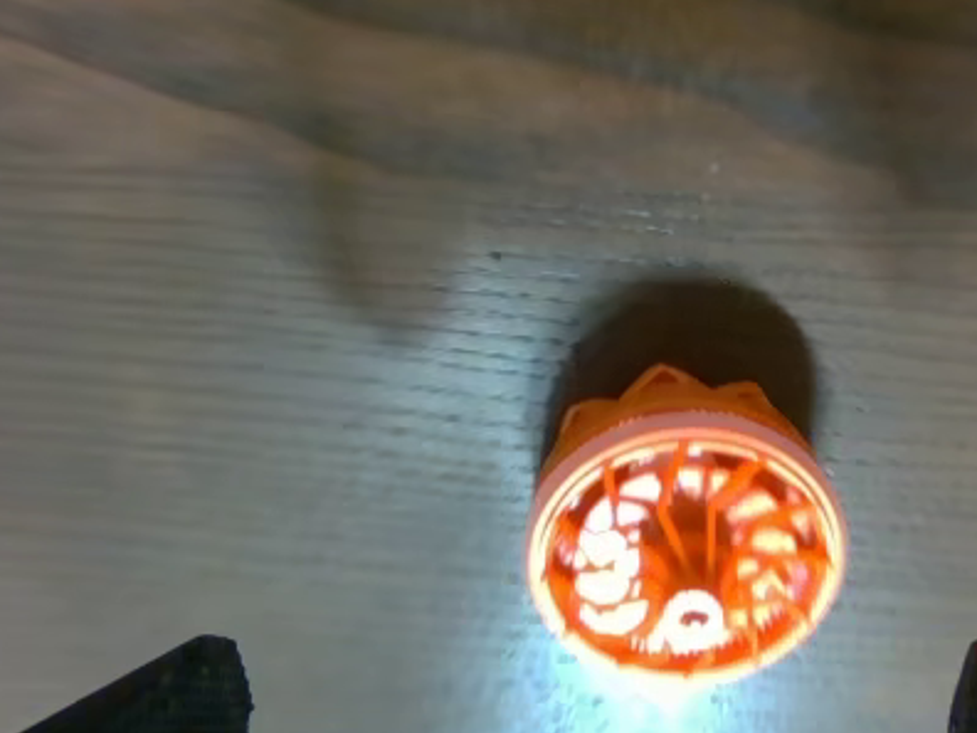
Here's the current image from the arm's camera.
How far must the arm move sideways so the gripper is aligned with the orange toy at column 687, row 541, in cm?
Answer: Right: 1.6 centimetres
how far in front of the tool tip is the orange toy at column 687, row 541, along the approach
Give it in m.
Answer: 0.029 metres
